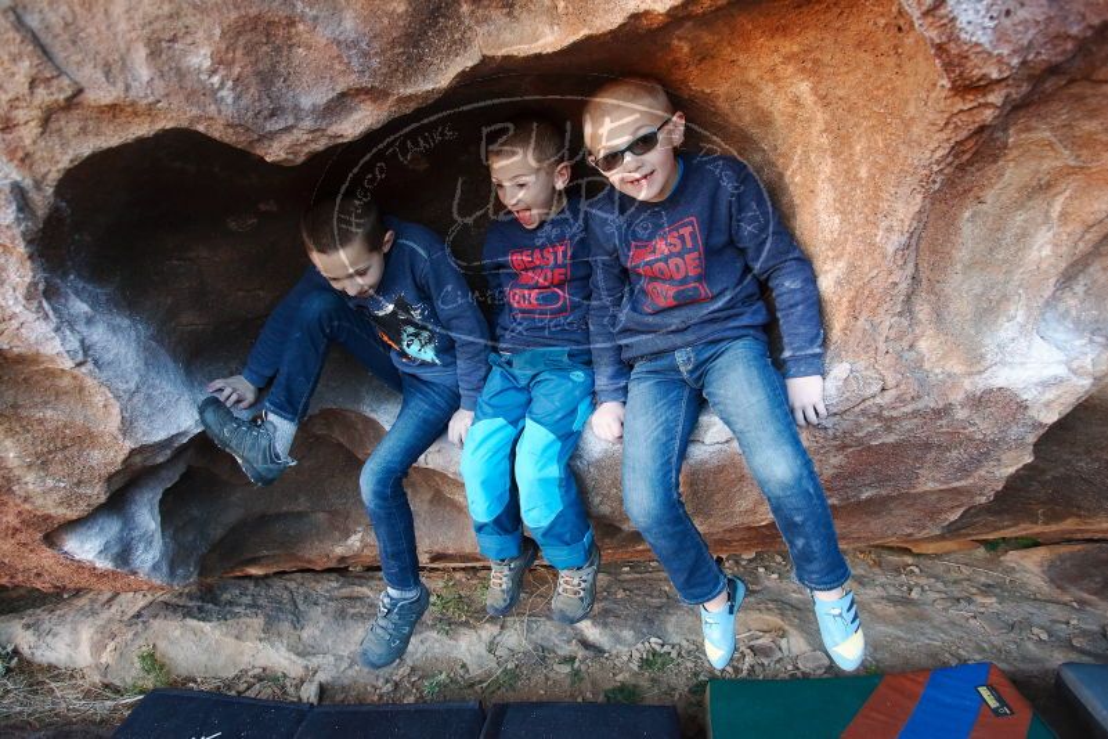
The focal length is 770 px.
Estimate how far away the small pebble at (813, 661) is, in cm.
219.1
